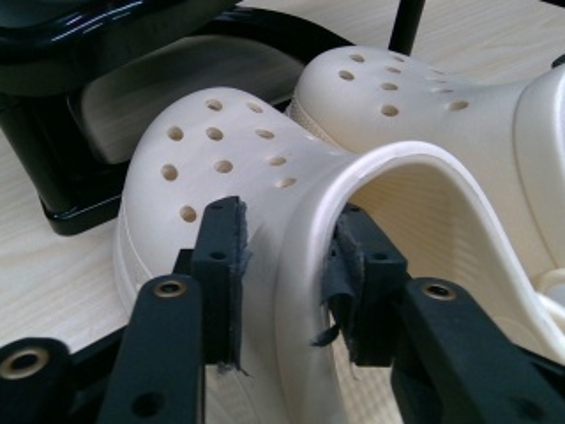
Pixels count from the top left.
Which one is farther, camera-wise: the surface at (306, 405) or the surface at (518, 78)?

the surface at (518, 78)

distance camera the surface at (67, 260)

roughly 19 centimeters

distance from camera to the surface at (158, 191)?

roughly 16 centimeters

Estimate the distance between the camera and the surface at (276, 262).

roughly 9 centimeters

